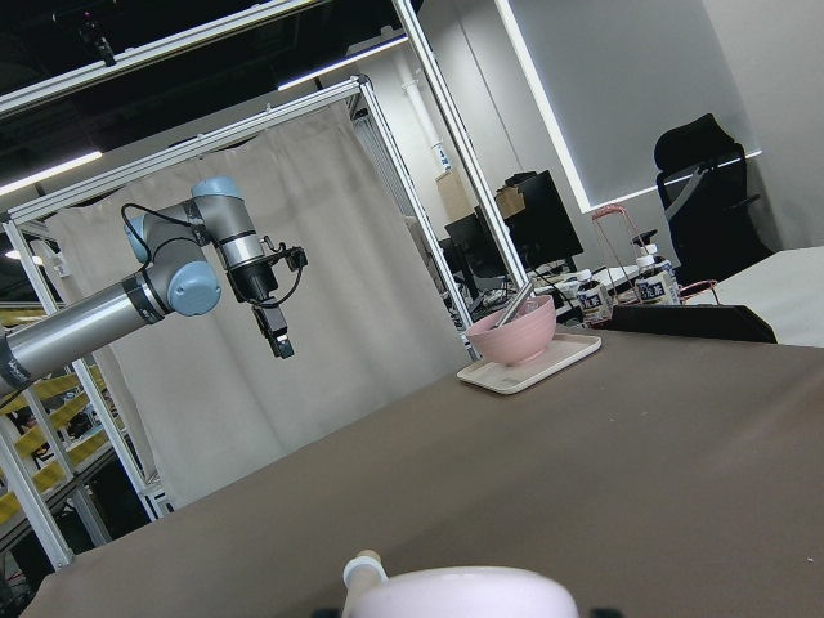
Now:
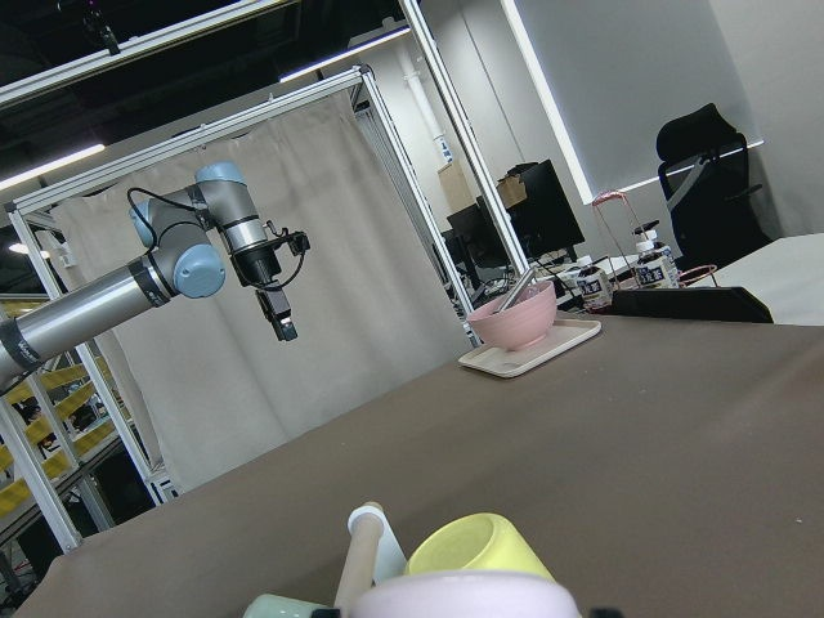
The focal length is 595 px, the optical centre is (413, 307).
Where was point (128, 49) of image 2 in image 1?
[124, 60]
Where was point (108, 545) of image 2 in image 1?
[99, 564]
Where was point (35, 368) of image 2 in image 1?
[26, 386]
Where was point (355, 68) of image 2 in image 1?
[353, 79]
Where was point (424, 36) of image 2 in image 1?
[421, 46]
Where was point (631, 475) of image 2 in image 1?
[635, 503]
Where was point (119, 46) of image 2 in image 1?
[115, 58]
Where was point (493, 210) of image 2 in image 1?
[491, 221]
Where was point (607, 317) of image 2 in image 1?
[607, 332]
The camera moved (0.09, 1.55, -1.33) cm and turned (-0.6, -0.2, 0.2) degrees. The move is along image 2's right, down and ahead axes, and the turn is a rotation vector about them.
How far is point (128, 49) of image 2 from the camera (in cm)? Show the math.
In image 1: (124, 60)
Lens distortion: small
Corrected for the turn = (124, 60) rotated by (0.6, 0.2, -0.2) degrees = (124, 54)
Parallax in y = 54 - 49 = 5 px, too small to triangulate
Depth by eye ~ 126.8 cm
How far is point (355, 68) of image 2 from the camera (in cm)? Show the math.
In image 1: (353, 79)
Lens distortion: small
Corrected for the turn = (353, 79) rotated by (0.6, 0.2, -0.2) degrees = (354, 72)
Parallax in y = 72 - 68 = 4 px, too small to triangulate
Depth by eye ~ 201.1 cm
